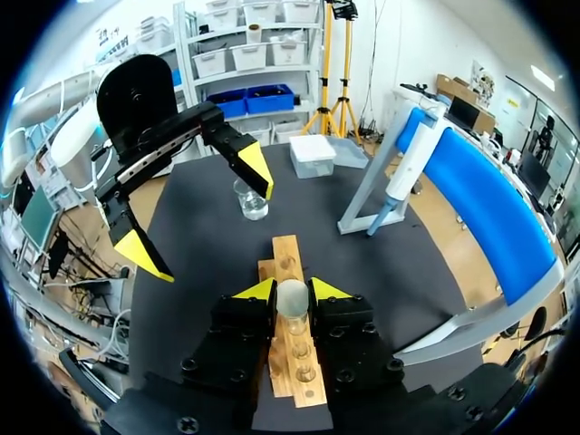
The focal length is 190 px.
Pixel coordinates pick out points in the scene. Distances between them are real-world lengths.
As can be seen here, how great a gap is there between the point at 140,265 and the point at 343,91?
204.0 cm

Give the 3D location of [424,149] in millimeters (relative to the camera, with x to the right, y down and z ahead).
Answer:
(146, -71, 169)

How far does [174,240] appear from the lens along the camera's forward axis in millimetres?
380

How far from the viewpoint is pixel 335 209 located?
0.433m

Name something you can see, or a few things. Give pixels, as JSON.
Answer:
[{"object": "glass cup", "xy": [251, 200]}]

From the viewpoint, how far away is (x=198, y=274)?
329 mm

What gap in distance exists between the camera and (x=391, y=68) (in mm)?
1748

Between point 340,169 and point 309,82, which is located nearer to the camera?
point 340,169

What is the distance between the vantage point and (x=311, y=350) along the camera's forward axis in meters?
0.175

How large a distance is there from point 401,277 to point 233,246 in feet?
1.114

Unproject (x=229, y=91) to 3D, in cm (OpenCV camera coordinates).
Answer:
(-71.6, -134.9, 173.5)

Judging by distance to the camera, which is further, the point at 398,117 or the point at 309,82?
the point at 309,82

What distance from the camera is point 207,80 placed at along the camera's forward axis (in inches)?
48.03

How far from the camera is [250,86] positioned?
179.1 cm

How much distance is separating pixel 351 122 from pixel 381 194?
218.3cm

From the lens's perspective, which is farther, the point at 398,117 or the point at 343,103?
the point at 343,103

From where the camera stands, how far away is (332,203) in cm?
44.7

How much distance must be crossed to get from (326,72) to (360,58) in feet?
2.978
